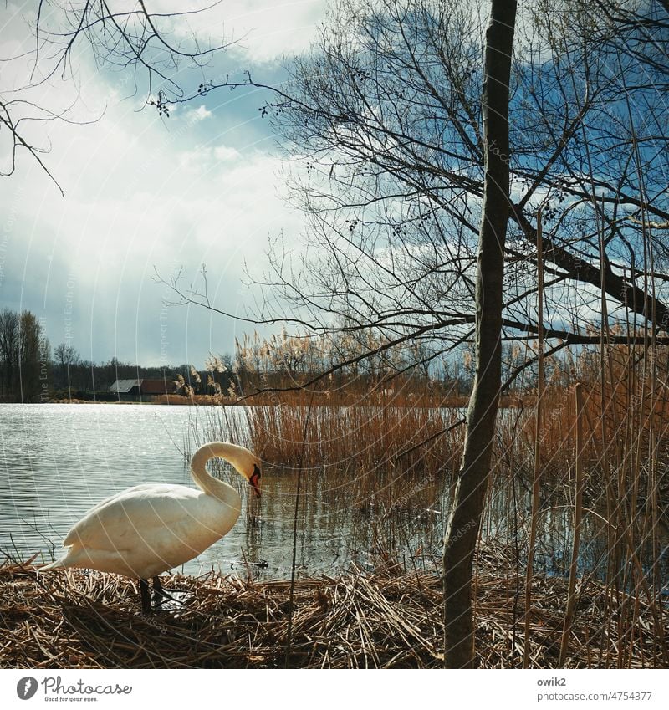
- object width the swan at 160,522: 0.43 meters.
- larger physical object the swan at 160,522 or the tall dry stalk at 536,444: The tall dry stalk.
